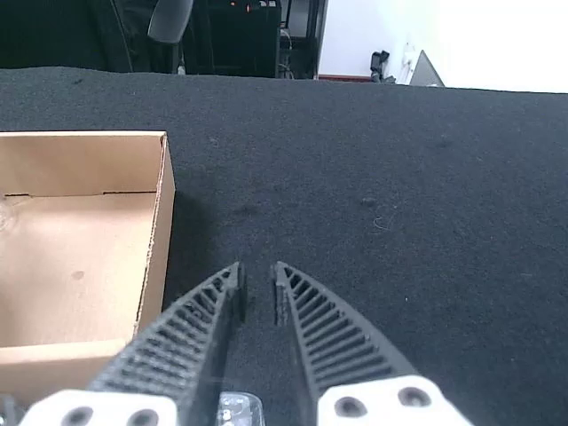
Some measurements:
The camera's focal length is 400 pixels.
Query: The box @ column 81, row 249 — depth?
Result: About 25.0 centimeters.
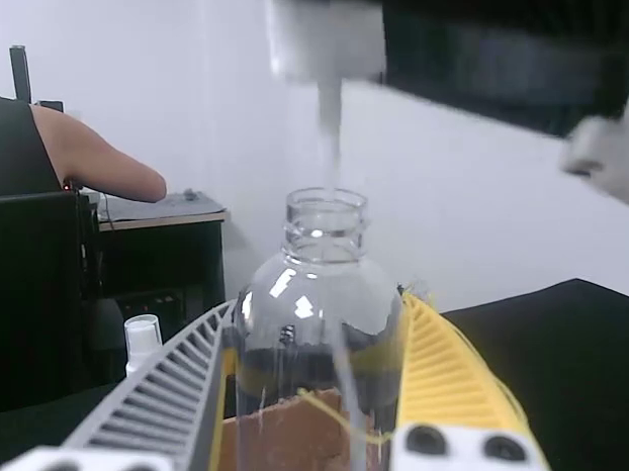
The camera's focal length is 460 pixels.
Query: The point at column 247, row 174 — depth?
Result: About 170.6 centimeters.
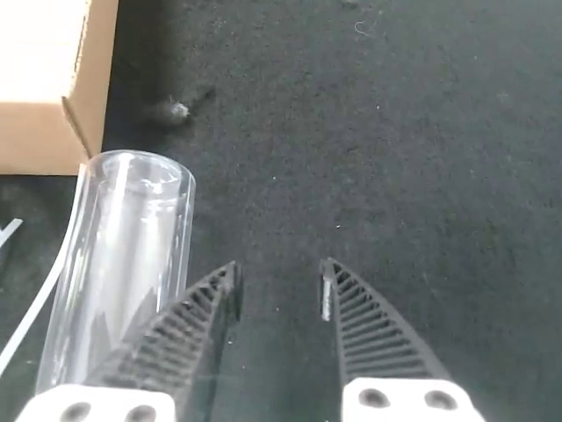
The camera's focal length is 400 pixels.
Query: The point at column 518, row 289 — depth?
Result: About 19.4 centimeters.
